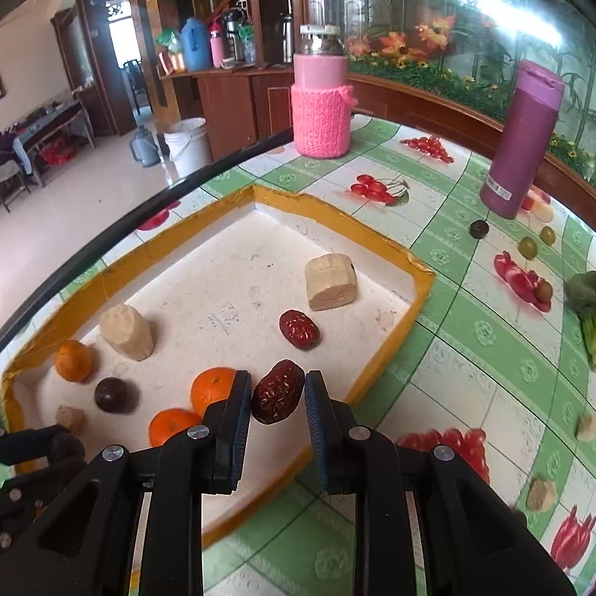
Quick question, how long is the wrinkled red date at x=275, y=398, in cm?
3.0 cm
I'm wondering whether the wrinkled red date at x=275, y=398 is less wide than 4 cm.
yep
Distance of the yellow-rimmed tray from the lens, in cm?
22.4 cm
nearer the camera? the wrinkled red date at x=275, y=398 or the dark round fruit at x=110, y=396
the wrinkled red date
